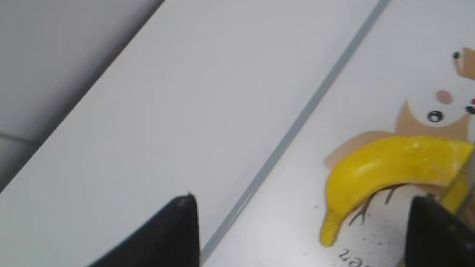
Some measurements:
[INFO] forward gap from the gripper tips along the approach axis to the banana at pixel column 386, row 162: 0.179 metres.
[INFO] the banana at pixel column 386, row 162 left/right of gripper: Right.
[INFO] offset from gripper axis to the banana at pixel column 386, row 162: 0.062 metres to the right and 0.069 metres down.
